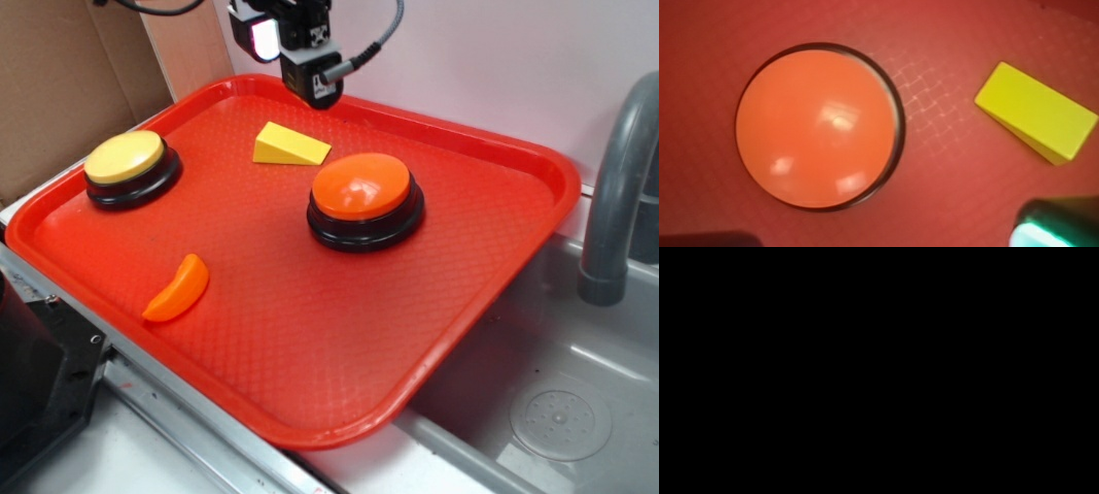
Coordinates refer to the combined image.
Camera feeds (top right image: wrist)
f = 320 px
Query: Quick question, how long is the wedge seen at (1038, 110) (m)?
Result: 0.063
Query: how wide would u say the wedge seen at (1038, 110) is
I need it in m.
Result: 0.033
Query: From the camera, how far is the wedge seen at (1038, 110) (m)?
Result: 0.178
